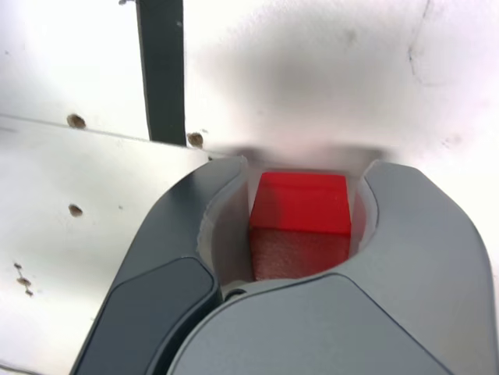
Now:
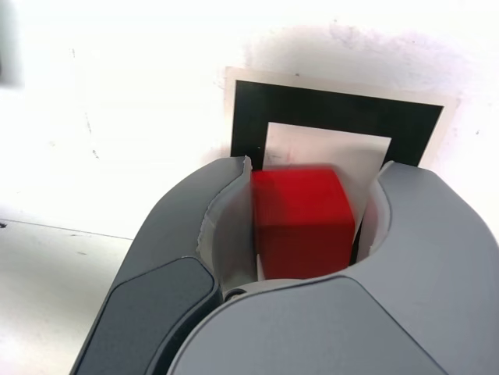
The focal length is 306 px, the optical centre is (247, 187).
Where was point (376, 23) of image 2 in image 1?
out of view
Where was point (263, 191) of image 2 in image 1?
moved
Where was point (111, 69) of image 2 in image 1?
out of view
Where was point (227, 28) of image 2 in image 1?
out of view
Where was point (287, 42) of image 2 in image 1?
out of view
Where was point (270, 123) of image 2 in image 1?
out of view
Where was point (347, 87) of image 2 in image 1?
out of view
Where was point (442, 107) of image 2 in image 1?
out of view
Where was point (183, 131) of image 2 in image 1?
out of view
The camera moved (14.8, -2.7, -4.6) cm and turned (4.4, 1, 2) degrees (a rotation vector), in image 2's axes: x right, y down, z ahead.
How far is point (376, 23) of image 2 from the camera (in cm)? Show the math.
Same point in image 1: out of view, so can't triangulate
Depth ~ 12.7 cm
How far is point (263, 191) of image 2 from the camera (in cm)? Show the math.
Same point in image 1: it moved, so can't triangulate
Depth ~ 13.9 cm
